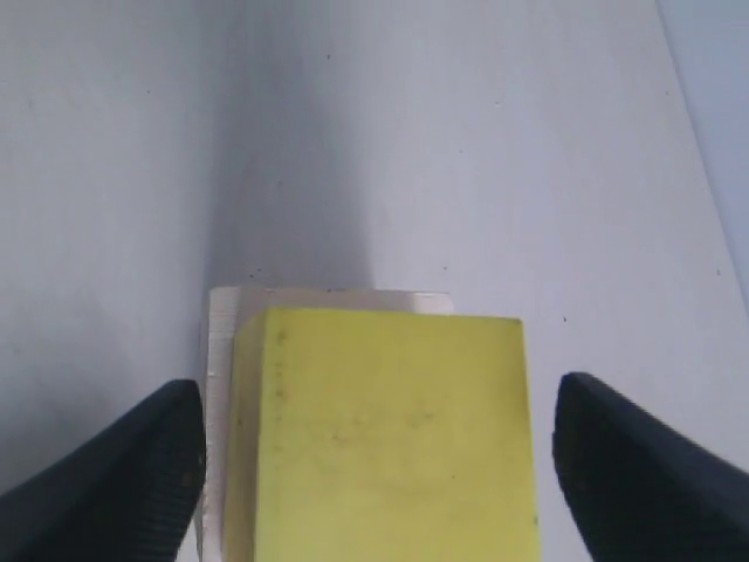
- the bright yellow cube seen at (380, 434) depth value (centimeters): 12
